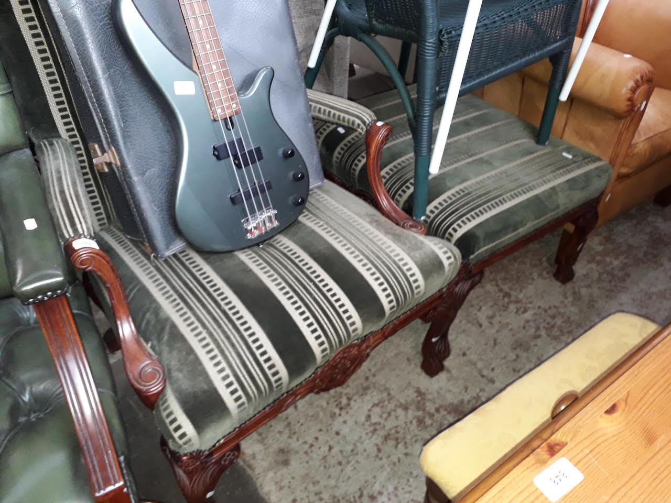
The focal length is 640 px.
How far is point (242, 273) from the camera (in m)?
1.217
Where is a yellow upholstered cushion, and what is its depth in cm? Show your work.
Pixel: (527, 405)
Opposite edges: (430, 478), (644, 318)
Span in the image = √((644 − 430)² + (478 − 318)²) = 267 px
Actual span ≈ 47.7 cm
Depth = focal length × actual span ÷ span in the image = 640 × 47.7 ÷ 267 = 114.3 cm
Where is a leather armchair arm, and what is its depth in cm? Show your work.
Pixel: (605, 79)
Opposite edges: (522, 70), (653, 88)
Span in the image = √((653 − 522)² + (88 − 70)²) = 132 px
Actual span ≈ 33.6 cm
Depth = focal length × actual span ÷ span in the image = 640 × 33.6 ÷ 132 = 162.9 cm
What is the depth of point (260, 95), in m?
1.231
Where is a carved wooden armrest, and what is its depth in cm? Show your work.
Pixel: (128, 335)
Opposite edges: (83, 237), (155, 404)
Span in the image = √((155 − 83)² + (404 − 237)²) = 182 px
Actual span ≈ 30.2 cm
Depth = focal length × actual span ÷ span in the image = 640 × 30.2 ÷ 182 = 106.2 cm
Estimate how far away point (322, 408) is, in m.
1.564
